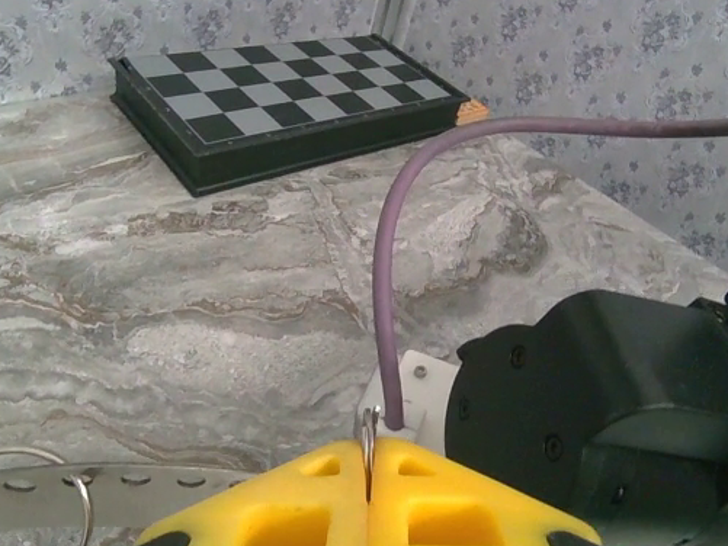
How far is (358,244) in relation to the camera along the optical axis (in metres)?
0.50

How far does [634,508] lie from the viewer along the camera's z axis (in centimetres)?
14.1

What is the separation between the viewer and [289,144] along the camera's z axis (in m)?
0.53

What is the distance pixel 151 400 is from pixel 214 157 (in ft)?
0.73

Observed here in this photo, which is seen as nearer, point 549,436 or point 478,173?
point 549,436

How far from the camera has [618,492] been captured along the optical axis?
5.46 inches

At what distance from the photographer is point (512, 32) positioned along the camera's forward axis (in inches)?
30.01

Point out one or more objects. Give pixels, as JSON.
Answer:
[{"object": "keyring", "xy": [366, 429]}]

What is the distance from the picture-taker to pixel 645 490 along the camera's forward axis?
0.14 metres

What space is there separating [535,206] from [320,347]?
32.2 cm

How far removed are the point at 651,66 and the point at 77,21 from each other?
2.070 feet

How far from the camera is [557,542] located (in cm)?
6.2

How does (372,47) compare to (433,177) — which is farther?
(372,47)

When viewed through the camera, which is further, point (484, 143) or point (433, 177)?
point (484, 143)

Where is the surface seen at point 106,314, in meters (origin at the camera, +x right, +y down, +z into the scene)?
(-0.174, 0.028, 0.384)

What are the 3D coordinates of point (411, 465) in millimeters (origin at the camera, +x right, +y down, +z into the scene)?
(7, 27, 82)

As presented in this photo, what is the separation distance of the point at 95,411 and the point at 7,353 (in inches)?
2.75

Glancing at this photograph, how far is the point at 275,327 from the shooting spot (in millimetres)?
410
